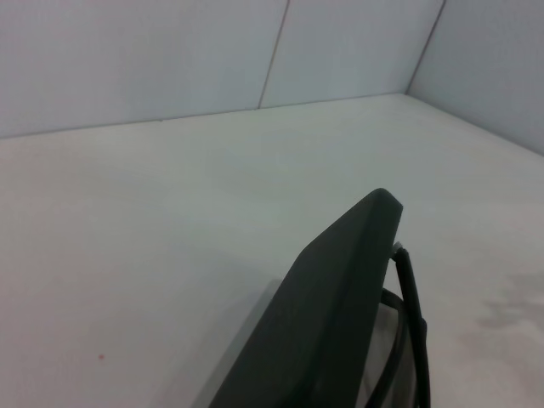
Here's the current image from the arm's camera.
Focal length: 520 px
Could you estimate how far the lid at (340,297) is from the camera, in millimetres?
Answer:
174 millimetres or so.
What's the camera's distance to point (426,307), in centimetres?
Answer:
33.4 centimetres, roughly.
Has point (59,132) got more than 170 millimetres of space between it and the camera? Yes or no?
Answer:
yes
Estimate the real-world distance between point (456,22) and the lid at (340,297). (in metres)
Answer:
That's roughly 0.741 metres.
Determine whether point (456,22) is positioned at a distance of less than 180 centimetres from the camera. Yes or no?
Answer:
yes
